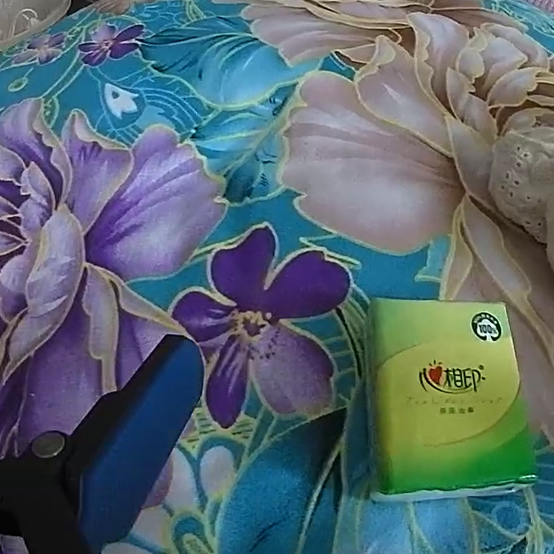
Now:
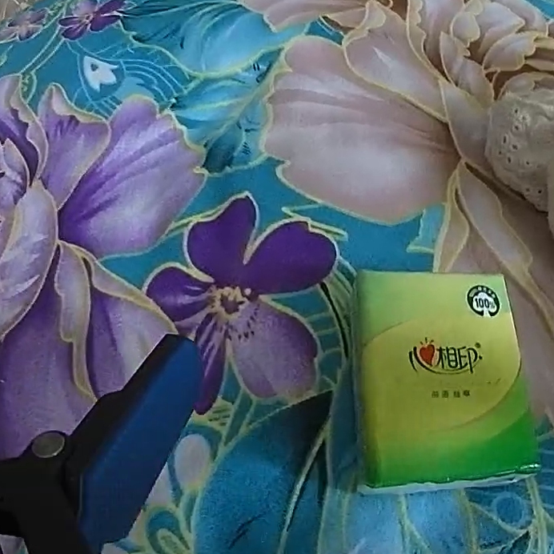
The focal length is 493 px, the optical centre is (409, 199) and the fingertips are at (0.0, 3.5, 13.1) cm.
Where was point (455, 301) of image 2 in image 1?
[460, 327]
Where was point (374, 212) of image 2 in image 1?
[385, 243]
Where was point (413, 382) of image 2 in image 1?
[422, 400]
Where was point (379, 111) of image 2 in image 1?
[389, 146]
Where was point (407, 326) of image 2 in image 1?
[418, 349]
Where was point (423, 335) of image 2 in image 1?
[432, 357]
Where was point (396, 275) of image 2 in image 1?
[407, 303]
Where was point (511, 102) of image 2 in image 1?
[513, 139]
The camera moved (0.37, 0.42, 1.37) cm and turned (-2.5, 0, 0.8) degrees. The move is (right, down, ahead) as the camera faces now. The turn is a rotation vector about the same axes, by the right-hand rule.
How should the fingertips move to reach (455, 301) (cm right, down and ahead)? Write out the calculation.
Match in image 1: (460, 327)
Lens distortion: small
Without the rotation = (460, 327) rotated by (2.5, 0, -0.8) degrees = (461, 304)
Shift in x = 461 - 455 = 6 px, too small to triangulate
Depth ≈ 14.0 cm
Right of the camera = (x - centre x) · depth / focal length = (455 - 409) · 14.0 / 493 = 1.3 cm
Down from the camera = (y - centre y) · depth / focal length = (301 - 199) · 14.0 / 493 = 2.9 cm
Offset = (right, down, depth) - fingertips = (1.3, 2.9, 14.0) - (0.0, 3.5, 13.1) = (1.3, -0.6, 0.9) cm
Would closing now pinch that exact spot? maybe
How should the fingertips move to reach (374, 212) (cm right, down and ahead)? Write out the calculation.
Match in image 1: (385, 243)
Lens distortion: small
Without the rotation = (385, 243) rotated by (2.5, 0, -0.8) degrees = (386, 222)
Shift in x = 386 - 374 = 12 px
Pixels from centre = 386 - 409 = -23 px
Depth = (focal length · move right - pixels from centre · move ahead) / shift = (493 · 0.37 - (-23) · 1.37) / 12 = (182.41 - (-31.51)) / 12 = 213.92 / 12 = 17.8 cm
Right of the camera = (x - centre x) · depth / focal length = (374 - 409) · 17.8 / 493 = -1.3 cm
Down from the camera = (y - centre y) · depth / focal length = (212 - 199) · 17.8 / 493 = 0.5 cm
Offset = (right, down, depth) - fingertips = (-1.3, 0.5, 17.8) - (0.0, 3.5, 13.1) = (-1.3, -3.0, 4.7) cm
Would closing now pinch that exact spot? no
